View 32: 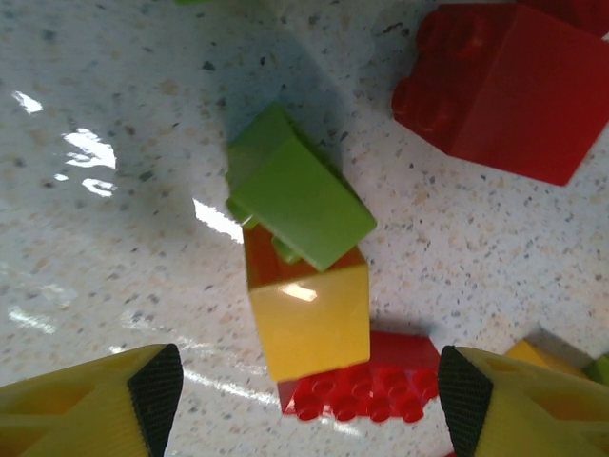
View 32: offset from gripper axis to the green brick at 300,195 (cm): left: 0 / up: 4
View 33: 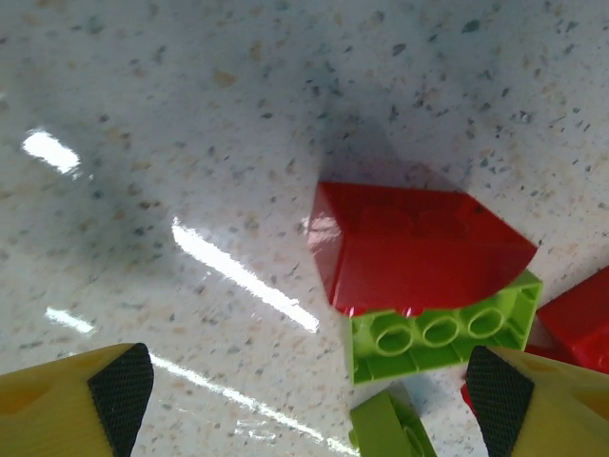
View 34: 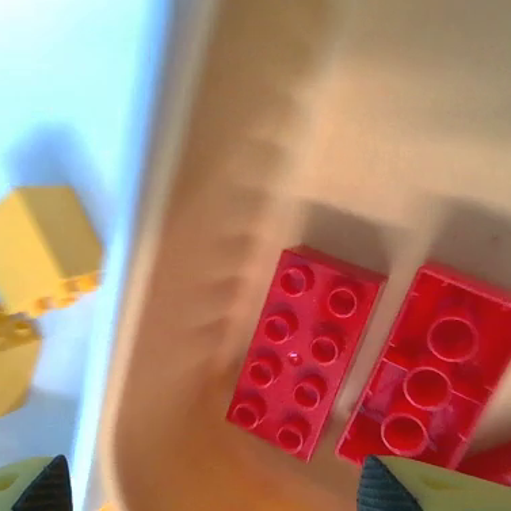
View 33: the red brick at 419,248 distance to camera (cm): 8
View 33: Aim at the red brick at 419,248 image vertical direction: up
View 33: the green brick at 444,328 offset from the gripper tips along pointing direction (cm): 3
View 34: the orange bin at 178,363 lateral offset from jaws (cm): left: 1
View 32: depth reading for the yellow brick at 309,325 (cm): 10
